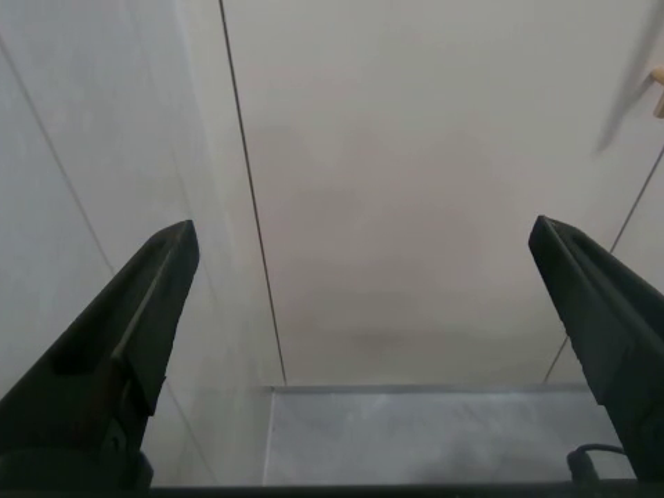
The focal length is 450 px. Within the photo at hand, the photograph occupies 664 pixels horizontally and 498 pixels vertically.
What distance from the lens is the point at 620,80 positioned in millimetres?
432

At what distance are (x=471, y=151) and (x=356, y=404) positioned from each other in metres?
0.47

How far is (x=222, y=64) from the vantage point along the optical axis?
0.42 meters

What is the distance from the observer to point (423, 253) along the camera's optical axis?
57.2 centimetres

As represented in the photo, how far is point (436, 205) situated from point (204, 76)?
28.5 cm

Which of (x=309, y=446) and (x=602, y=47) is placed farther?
(x=309, y=446)

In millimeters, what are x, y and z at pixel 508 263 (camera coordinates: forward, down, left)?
(584, 19, -231)

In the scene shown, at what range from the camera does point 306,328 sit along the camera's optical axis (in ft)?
2.18

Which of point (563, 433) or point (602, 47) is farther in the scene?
point (563, 433)

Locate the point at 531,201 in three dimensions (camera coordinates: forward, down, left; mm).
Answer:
(521, -55, -233)

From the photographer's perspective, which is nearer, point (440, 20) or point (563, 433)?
point (440, 20)

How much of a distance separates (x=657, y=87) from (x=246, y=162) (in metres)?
0.42

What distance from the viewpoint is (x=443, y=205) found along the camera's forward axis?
0.52 metres

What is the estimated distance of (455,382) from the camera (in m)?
0.76

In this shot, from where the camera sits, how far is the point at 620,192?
1.695ft

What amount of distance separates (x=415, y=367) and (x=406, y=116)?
0.43 meters

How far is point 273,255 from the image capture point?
571 mm

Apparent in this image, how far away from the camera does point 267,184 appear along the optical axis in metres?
0.50

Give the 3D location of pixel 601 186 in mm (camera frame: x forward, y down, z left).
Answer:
(510, -72, -309)

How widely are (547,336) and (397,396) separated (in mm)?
260

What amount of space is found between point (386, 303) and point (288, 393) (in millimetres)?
265
